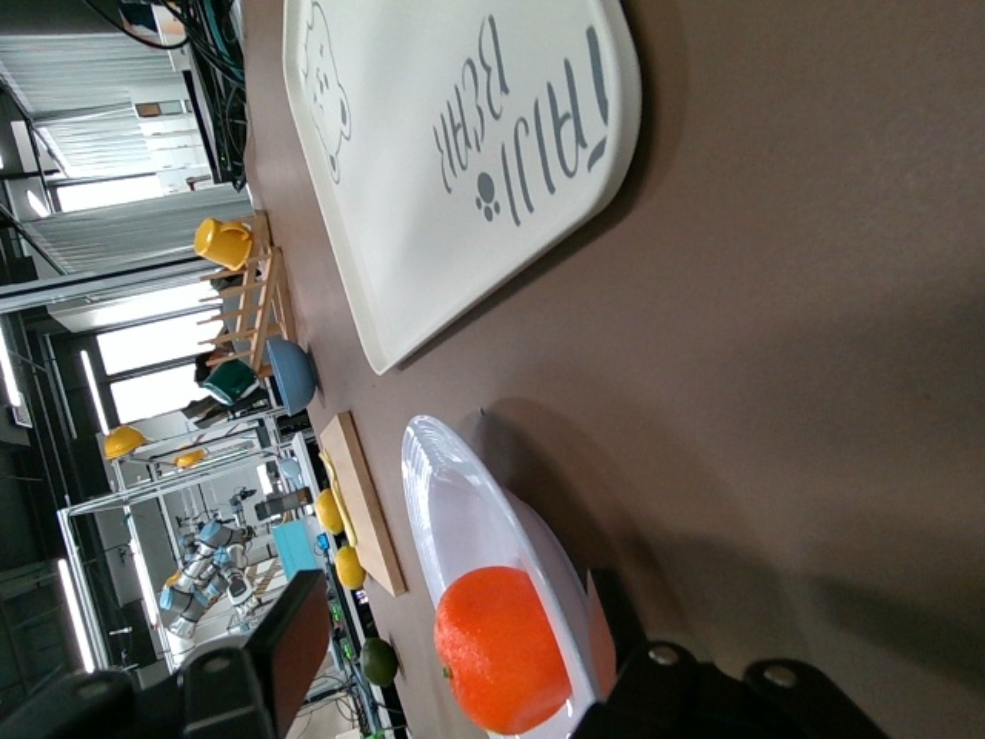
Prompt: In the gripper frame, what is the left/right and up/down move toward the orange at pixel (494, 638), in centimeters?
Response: You'd move 1.1 cm to the right and 7.2 cm down.

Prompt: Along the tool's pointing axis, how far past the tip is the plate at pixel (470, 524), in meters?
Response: 0.179 m ahead.

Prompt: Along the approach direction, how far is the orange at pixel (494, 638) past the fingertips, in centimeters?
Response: That'd be 9.6 cm.

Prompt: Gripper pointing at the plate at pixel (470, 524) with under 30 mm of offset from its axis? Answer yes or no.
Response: No.

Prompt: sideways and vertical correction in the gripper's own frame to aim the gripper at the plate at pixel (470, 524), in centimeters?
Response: To center the plate at pixel (470, 524) on the tool axis, the gripper moves 0.3 cm to the left and 5.0 cm down.

